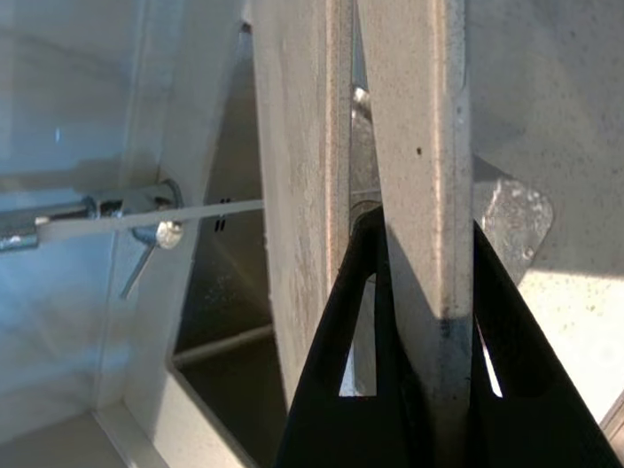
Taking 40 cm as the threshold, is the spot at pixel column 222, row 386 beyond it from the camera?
Yes.
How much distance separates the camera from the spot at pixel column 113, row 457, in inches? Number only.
36.8
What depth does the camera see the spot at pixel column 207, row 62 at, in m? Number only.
0.720
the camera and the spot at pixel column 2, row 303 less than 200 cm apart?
Yes.
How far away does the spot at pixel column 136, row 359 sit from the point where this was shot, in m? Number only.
0.973
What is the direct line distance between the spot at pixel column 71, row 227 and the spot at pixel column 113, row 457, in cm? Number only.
56.0
